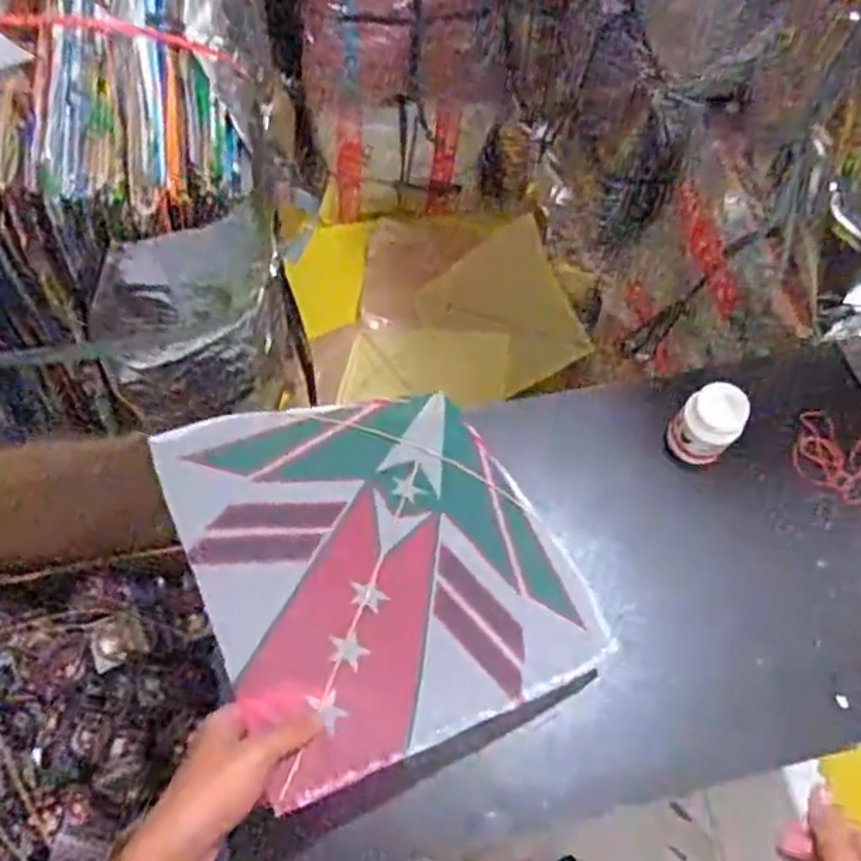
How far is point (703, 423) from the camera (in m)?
0.799
